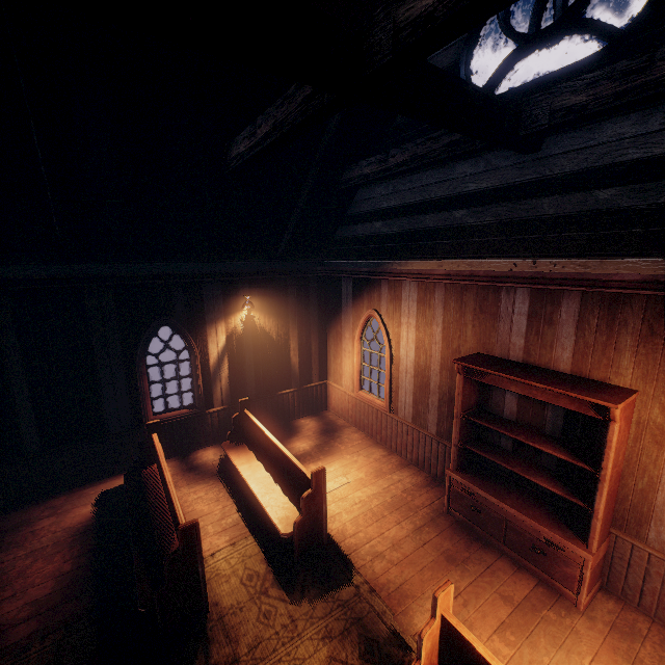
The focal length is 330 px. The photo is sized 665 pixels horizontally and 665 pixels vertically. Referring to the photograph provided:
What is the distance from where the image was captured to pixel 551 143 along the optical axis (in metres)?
4.18

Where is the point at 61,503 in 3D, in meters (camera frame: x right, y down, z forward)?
(-4.79, 3.02, 5.88)

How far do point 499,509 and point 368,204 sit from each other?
5972 millimetres

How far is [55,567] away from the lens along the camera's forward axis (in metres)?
4.64

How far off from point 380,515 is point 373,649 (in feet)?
6.54

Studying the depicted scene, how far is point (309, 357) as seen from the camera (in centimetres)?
883

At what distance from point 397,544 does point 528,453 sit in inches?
93.0

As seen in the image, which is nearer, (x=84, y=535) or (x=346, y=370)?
(x=84, y=535)

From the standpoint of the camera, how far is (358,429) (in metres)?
8.29

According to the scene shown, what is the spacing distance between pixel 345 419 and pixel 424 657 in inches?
231

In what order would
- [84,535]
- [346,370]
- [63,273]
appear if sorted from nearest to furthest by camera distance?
[84,535]
[63,273]
[346,370]

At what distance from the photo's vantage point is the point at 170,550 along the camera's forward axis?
429 centimetres

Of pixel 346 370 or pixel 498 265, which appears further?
pixel 346 370

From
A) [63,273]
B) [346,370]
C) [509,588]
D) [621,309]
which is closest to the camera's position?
[621,309]

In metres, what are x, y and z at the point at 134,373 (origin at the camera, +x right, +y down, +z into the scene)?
(-3.90, 0.81, 6.56)

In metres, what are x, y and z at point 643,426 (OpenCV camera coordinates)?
(3.52, 1.06, 3.77)

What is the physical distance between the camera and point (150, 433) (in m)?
6.02

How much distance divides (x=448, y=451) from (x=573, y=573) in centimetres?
231

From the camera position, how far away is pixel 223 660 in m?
3.51

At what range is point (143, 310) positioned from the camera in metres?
6.46

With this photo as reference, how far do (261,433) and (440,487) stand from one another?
11.4 feet

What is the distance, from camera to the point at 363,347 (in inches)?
309

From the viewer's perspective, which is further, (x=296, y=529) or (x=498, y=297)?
(x=498, y=297)
